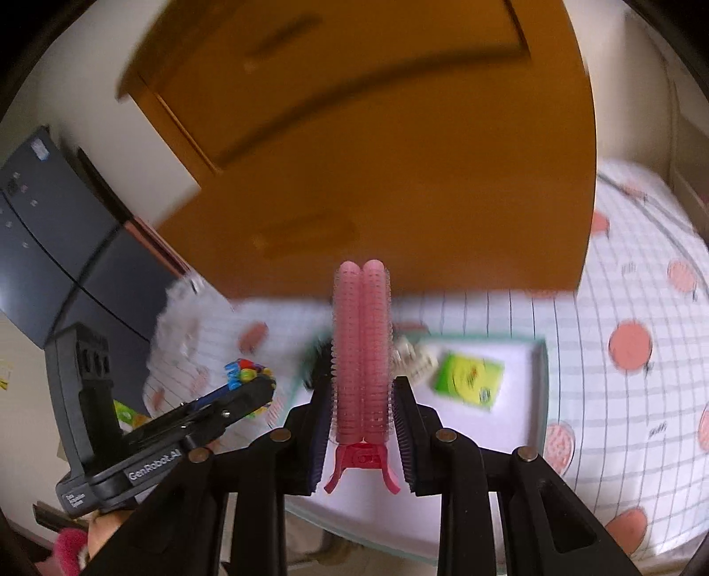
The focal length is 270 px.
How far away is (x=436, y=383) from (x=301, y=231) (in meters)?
0.192

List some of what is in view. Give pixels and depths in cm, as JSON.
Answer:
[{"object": "white tray", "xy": [539, 390], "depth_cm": 22.4}, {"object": "white clip", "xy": [411, 360], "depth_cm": 26.9}, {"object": "green tissue pack", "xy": [470, 379], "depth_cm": 24.7}, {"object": "pink hair-roller clip", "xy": [360, 350], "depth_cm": 11.3}]

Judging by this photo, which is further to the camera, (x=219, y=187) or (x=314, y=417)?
(x=219, y=187)

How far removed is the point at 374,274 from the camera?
0.121m

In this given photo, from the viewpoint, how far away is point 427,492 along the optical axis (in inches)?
2.56

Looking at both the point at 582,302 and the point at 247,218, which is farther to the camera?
the point at 582,302

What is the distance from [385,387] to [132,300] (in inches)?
64.25

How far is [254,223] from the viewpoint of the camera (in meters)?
0.189

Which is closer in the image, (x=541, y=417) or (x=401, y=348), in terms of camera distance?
(x=541, y=417)

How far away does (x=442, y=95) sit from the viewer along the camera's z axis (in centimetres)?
8.3

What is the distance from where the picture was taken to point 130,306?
43.75 inches

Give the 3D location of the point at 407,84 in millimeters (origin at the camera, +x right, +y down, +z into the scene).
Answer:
(20, -95, 83)

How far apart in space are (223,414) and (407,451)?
0.121 meters

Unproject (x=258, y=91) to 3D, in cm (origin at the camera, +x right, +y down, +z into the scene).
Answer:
(-10.2, -22.4, 19.4)

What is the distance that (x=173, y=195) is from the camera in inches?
37.13

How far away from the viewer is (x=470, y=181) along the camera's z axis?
0.378ft

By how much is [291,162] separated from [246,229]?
8.6 cm

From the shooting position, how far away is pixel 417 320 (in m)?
0.348
